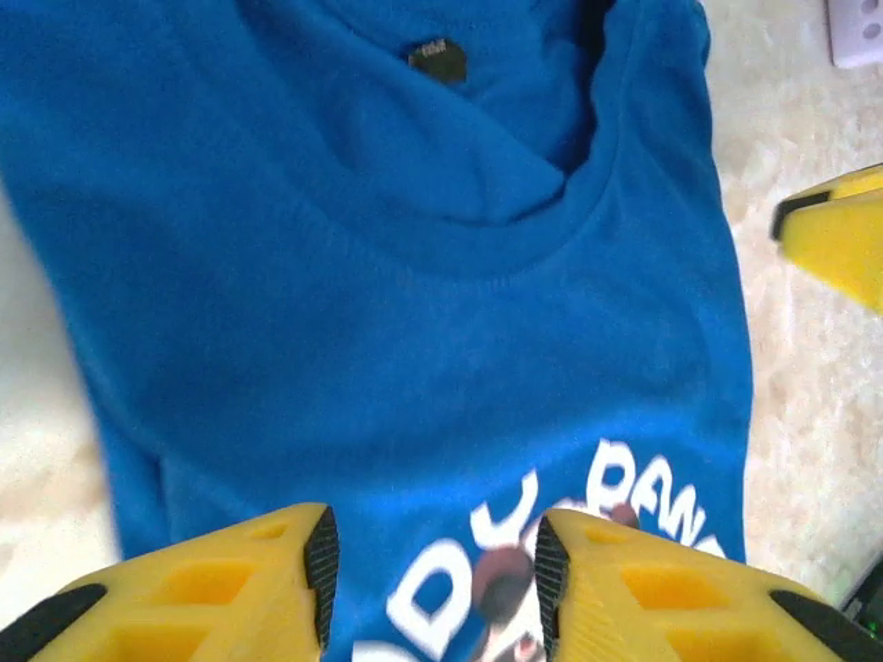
### How far is the small black label @ (439,58) from me, looking through this camera? Roughly is fine.
16 centimetres

